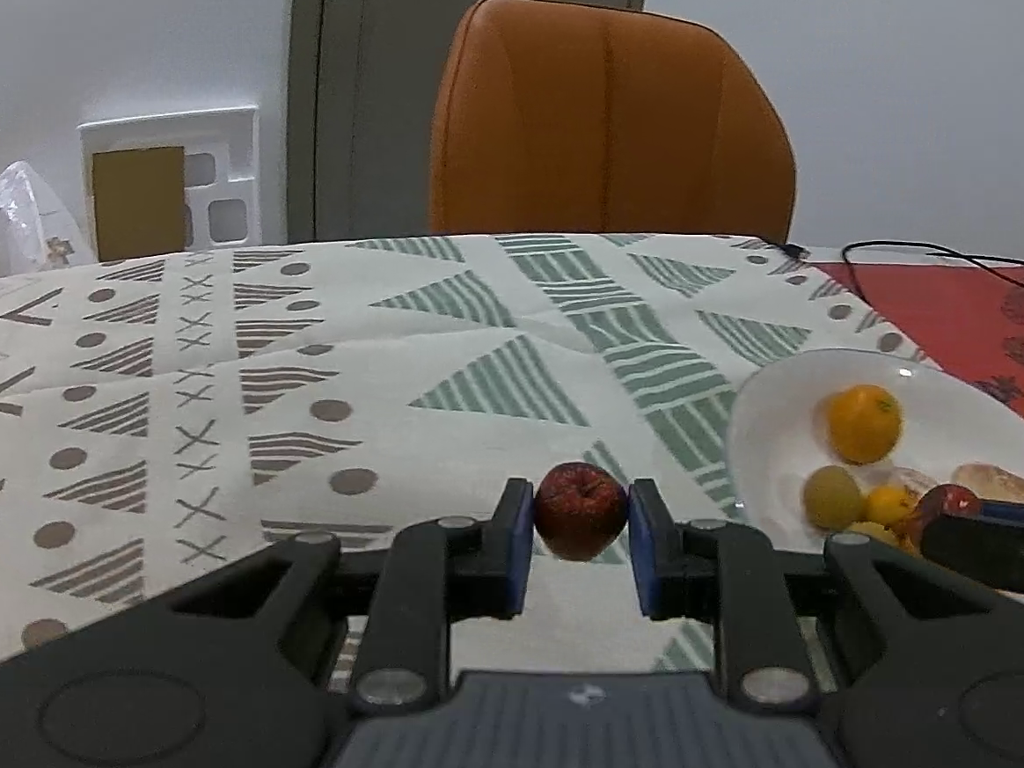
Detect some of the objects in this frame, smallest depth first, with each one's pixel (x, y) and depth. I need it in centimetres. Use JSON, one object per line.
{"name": "orange fruit", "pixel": [890, 506], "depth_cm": 24.4}
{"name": "green-yellow fruit", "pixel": [832, 500], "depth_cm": 24.9}
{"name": "orange fruit", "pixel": [861, 423], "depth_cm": 28.7}

